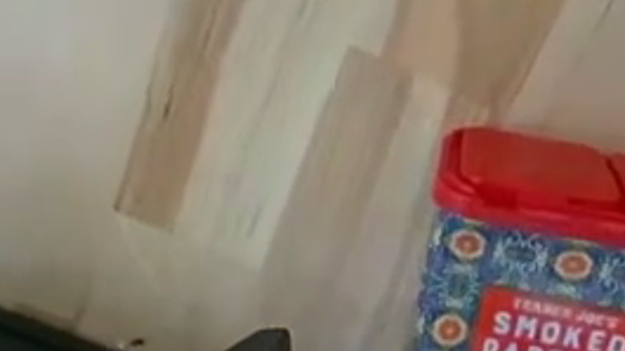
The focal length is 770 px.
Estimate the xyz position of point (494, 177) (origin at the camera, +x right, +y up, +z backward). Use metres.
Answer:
(0.038, 0.000, -0.157)

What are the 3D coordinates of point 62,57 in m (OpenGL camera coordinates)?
(-0.063, 0.030, -0.208)

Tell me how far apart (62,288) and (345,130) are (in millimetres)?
98

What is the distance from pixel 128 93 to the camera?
208mm

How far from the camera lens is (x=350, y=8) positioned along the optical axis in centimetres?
19.0

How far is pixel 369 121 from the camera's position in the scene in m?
0.199

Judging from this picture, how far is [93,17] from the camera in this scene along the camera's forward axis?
0.203 m

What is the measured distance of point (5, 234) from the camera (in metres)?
0.230

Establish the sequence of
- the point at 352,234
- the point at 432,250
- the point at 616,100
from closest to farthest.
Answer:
the point at 432,250, the point at 616,100, the point at 352,234

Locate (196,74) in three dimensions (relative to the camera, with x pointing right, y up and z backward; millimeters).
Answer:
(-29, 26, -203)

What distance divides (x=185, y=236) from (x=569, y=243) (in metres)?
0.112

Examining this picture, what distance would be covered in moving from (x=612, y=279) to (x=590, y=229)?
1.3 centimetres

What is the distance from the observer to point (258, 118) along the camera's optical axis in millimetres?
204

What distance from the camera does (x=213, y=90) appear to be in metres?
0.204

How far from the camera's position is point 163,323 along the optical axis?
23.1cm

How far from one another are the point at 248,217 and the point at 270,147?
0.022m

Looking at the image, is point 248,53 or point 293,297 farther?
point 293,297

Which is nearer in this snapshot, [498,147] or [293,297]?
[498,147]

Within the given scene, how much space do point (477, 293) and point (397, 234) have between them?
0.050 metres

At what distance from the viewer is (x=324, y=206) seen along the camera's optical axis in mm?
209

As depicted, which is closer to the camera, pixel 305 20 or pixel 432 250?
pixel 432 250

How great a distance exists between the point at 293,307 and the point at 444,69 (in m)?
0.081

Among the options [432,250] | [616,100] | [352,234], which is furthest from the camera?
[352,234]
